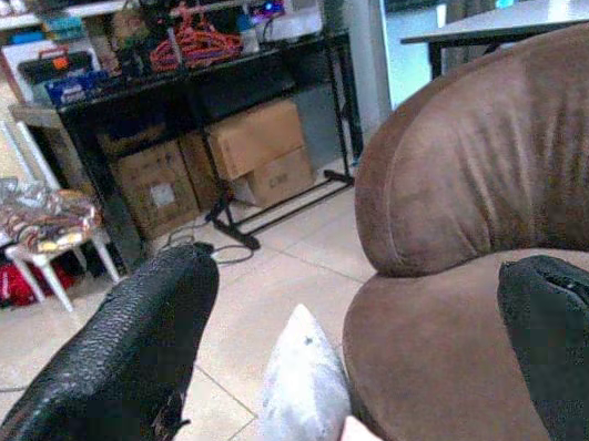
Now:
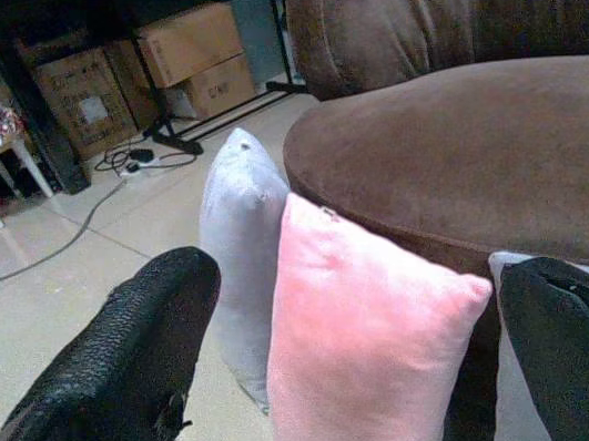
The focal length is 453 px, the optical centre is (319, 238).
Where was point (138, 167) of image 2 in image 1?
hidden
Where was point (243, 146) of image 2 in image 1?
[306, 340]
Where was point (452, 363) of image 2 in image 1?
out of view
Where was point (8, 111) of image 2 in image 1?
[90, 207]
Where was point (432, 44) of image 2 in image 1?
[494, 231]
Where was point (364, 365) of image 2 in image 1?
out of view
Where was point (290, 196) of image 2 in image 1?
[348, 418]
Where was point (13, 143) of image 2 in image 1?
[91, 238]
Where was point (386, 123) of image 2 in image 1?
[447, 354]
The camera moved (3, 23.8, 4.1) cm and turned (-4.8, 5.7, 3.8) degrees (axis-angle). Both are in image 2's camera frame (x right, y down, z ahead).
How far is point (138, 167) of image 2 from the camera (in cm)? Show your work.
In image 1: hidden, so can't triangulate
Depth ≈ 165.1 cm
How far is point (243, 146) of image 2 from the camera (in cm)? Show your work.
In image 1: (306, 340)
Lens distortion: small
Corrected for the turn = (306, 340) rotated by (4.8, -5.7, -3.8) degrees = (267, 303)
Disparity in y = 303 − 146 = 157 px
Pixels from centre = 303 − 238 = 65 px
Depth = (focal length × move down − pixels from centre × move ahead) ÷ disparity = (453 × 23.8 − 65 × 4.1) ÷ 157 = (10781.4 − 266.5) ÷ 157 = 10514.9 ÷ 157 = 67.0 cm
